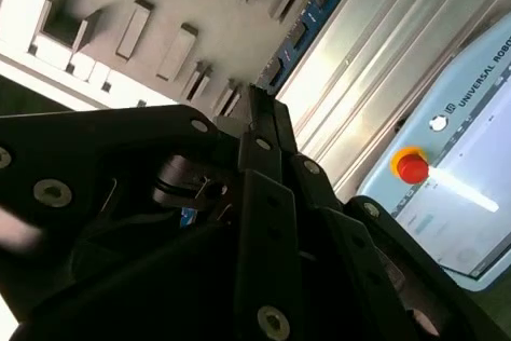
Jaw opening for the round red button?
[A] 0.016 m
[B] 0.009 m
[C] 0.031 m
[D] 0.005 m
[C] 0.031 m
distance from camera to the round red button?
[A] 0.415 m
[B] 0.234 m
[A] 0.415 m
